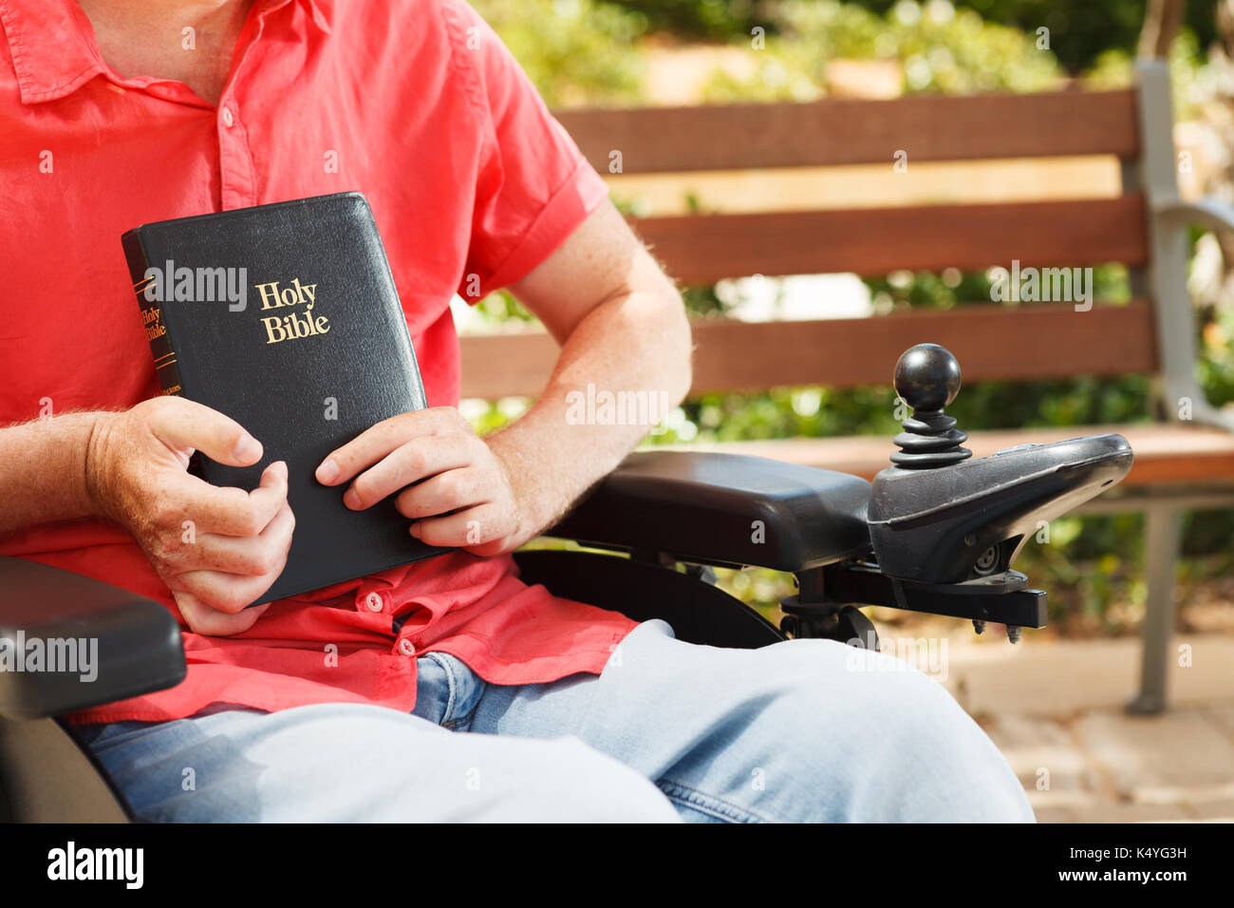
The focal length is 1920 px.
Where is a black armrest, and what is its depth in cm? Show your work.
Position in the image: (724, 510)
Edges: (550, 530), (863, 516)
Size in the image = √((863 - 550)² + (530 - 516)²) = 313 px
Real size ≈ 18.9 cm
Depth = focal length · real size / size in the image = 1920 · 18.9 / 313 = 115.9 cm
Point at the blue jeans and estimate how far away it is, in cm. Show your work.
Position in the image: (588, 747)
Edges: (107, 761), (988, 739)
Size in the image = √((988 - 107)² + (761 - 739)²) = 881 px
Real size ≈ 46.5 cm
Depth = focal length · real size / size in the image = 1920 · 46.5 / 881 = 101.3 cm
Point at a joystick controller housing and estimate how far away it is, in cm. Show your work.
Position in the image: (967, 489)
Edges: (871, 492), (1128, 469)
Size in the image = √((1128 - 871)² + (492 - 469)²) = 258 px
Real size ≈ 14.4 cm
Depth = focal length · real size / size in the image = 1920 · 14.4 / 258 = 107.2 cm
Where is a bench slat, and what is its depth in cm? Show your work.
Position in the image: (862, 349)
Edges: (467, 365), (1152, 335)
Size in the image = √((1152 - 467)² + (365 - 335)²) = 686 px
Real size ≈ 71.3 cm
Depth = focal length · real size / size in the image = 1920 · 71.3 / 686 = 199.6 cm
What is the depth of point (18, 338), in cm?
110.4
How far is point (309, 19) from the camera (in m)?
1.181
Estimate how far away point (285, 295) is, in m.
1.083
